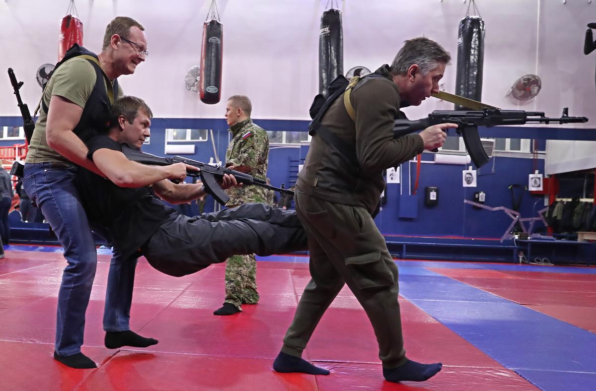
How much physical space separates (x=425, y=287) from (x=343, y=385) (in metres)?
3.76

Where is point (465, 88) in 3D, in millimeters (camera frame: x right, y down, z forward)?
(2442, -1559, 6434)

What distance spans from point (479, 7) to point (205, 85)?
15.1ft

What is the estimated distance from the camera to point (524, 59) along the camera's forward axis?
7184 mm

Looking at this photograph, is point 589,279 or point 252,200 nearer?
point 252,200

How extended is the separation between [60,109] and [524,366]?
9.47 feet

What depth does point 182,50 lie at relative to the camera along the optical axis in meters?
7.41

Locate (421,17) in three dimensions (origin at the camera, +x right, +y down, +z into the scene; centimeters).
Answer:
(202, -292, 723)

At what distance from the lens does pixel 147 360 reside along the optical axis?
7.93 ft

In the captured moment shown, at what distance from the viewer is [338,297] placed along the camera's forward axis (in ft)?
15.1

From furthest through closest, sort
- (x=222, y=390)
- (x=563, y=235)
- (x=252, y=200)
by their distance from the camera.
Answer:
(x=563, y=235)
(x=252, y=200)
(x=222, y=390)

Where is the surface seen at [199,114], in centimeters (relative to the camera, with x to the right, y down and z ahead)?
(-165, -135, 741)

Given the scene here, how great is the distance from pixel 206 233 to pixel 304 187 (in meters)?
0.57

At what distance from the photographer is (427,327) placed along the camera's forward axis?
349 cm

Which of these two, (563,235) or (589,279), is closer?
(589,279)

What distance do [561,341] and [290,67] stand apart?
5632mm

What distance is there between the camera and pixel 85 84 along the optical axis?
2.19m

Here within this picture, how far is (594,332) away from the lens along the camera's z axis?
3539 mm

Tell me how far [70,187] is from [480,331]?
306 centimetres

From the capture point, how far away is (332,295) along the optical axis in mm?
2332

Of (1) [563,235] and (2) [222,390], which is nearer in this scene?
(2) [222,390]

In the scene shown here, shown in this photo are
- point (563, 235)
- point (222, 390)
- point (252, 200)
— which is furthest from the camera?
point (563, 235)

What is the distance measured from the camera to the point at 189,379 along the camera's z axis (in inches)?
85.7
